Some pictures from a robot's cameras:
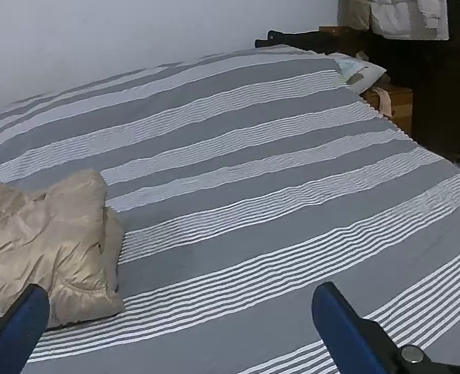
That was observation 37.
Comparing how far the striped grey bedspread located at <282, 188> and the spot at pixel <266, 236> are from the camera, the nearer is the spot at pixel <266, 236>.
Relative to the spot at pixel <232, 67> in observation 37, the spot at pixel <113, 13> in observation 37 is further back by 220 millimeters.
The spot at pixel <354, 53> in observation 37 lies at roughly 1716 millimeters from the camera.
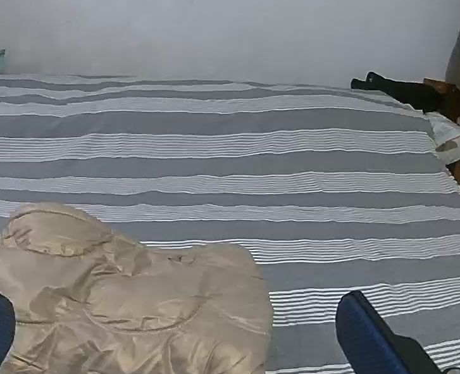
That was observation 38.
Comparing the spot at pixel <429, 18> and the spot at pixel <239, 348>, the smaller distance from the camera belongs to the spot at pixel <239, 348>.
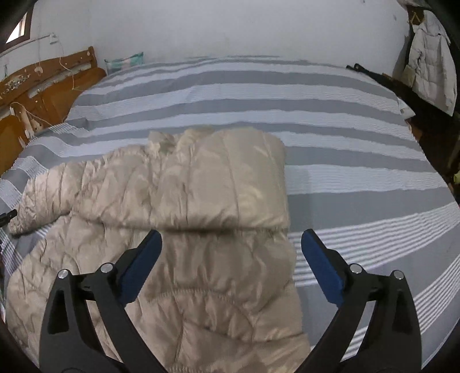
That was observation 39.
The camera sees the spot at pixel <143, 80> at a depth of 753 millimeters.
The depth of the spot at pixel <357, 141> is 474 millimeters.
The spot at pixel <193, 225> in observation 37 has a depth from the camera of 575 millimeters.
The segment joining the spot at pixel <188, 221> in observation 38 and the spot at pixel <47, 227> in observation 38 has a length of 450 millimeters.
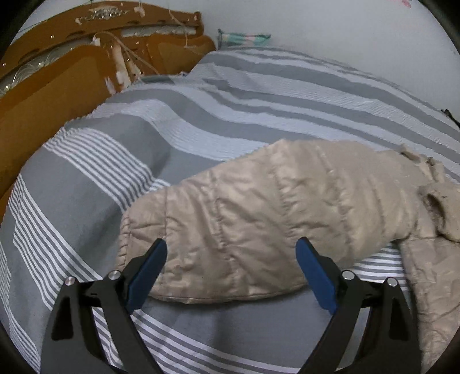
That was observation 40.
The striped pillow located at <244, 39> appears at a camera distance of 956 millimeters.
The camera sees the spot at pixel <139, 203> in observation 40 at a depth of 167 millimeters.
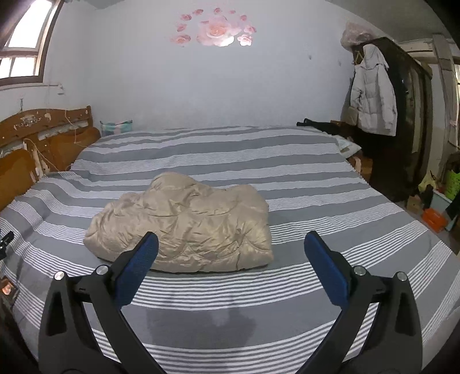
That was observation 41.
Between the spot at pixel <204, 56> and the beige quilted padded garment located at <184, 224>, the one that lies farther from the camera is the spot at pixel <204, 56>.
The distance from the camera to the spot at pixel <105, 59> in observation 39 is 1009 millimeters.
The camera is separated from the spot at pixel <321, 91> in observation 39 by 643 millimeters.
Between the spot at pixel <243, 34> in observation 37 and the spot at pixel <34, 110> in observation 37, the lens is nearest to the spot at pixel <34, 110> in observation 37.
